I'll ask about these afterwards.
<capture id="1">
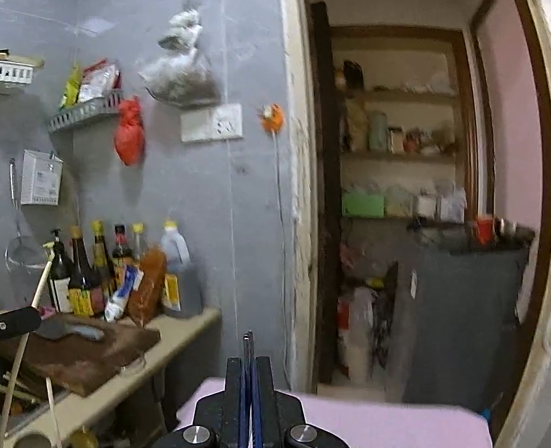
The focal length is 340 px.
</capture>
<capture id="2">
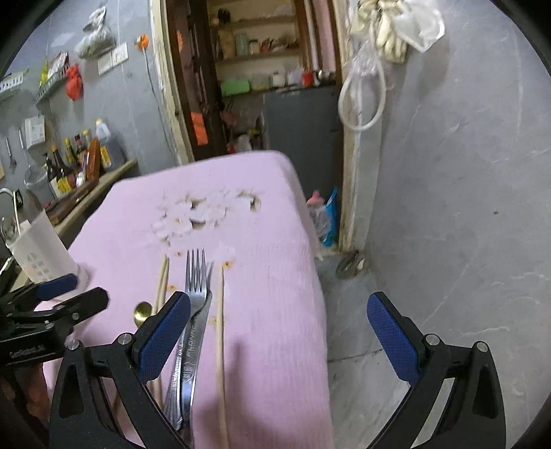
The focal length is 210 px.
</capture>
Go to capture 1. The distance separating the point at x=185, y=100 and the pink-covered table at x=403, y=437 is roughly 85 cm.
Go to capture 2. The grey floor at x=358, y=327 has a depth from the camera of 83 cm.
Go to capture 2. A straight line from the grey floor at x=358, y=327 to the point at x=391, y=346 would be 90 cm long.
